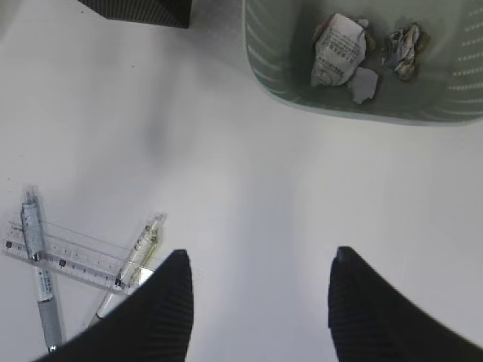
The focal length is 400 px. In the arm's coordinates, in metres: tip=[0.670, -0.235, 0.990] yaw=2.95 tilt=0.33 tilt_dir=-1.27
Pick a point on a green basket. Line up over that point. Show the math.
Green basket: pixel (467, 79)
Where the gripper would land: (293, 175)
Error right in the image ≈ 0.116 m
Error up in the image ≈ 0.068 m
Image right, in the arm's axes = (cos(yaw), sin(yaw)) = (cos(2.95), sin(2.95)) = (-0.982, 0.190)
Image up, in the arm's axes = (-sin(yaw), cos(yaw)) = (-0.190, -0.982)
Move = error right × image right + error up × image up = 0.116 × (-0.982, 0.190) + 0.068 × (-0.190, -0.982) = (-0.127, -0.045) m
Goal = tip + move = (0.670, -0.235) + (-0.127, -0.045) = (0.543, -0.280) m
Length of the move = √((-0.127)² + (-0.045)²) = 0.135 m
Lined up before the move (within 0.02 m)? 0.135 ≥ 0.02, so no
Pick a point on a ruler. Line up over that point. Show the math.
Ruler: pixel (91, 260)
Where the gripper would land: (293, 175)
Error right in the image ≈ -0.169 m
Error up in the image ≈ -0.075 m
Image right, in the arm's axes = (cos(yaw), sin(yaw)) = (cos(2.95), sin(2.95)) = (-0.982, 0.190)
Image up, in the arm's axes = (-sin(yaw), cos(yaw)) = (-0.190, -0.982)
Move = error right × image right + error up × image up = -0.169 × (-0.982, 0.190) + (-0.075) × (-0.190, -0.982) = (0.180, 0.042) m
Goal = tip + move = (0.670, -0.235) + (0.180, 0.042) = (0.850, -0.193) m
Length of the move = √(0.180² + 0.042²) = 0.185 m
Lined up before the move (within 0.02 m)? 0.185 ≥ 0.02, so no
